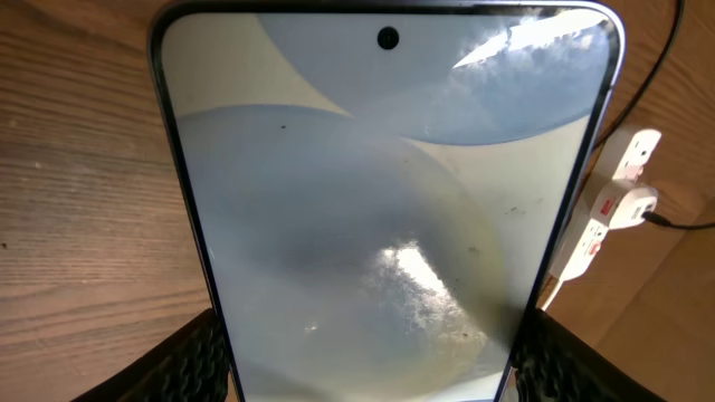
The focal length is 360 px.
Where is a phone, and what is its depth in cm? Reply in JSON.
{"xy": [381, 124], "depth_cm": 6.4}
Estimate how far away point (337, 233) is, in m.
0.07
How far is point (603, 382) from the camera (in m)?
0.06
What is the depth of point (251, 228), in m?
0.07
